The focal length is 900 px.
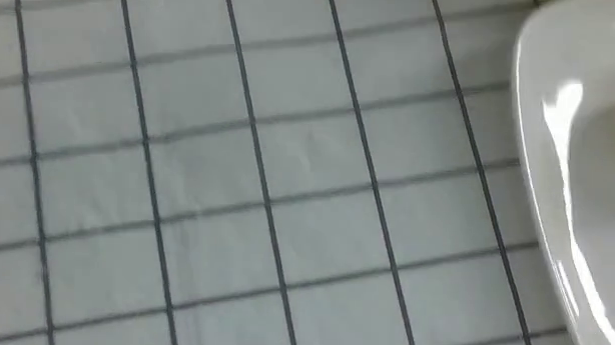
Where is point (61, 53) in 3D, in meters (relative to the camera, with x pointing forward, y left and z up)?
(0.420, 0.113, 0.054)

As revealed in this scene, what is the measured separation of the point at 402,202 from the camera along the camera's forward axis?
0.396 m

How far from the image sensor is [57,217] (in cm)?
38.7

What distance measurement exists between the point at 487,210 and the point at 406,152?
44 millimetres

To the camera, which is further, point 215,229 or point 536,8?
point 536,8

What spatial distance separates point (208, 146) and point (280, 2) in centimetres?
8.3

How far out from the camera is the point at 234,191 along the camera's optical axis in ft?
1.294

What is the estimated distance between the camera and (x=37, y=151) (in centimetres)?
39.9

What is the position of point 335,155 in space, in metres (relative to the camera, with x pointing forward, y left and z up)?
(0.404, -0.012, 0.008)

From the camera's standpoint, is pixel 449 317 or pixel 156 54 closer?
pixel 449 317

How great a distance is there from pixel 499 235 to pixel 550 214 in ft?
0.078

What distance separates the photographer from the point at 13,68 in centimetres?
41.6

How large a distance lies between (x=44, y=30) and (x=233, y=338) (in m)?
0.172

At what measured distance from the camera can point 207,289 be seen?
0.376 metres

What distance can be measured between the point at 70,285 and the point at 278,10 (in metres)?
0.161

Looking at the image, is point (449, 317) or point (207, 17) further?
point (207, 17)

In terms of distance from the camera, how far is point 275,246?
1.263 ft

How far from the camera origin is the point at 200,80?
1.368ft

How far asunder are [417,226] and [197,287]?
98 mm

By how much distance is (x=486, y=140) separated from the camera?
16.12 inches

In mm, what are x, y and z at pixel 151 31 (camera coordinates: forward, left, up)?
(427, 72, 65)
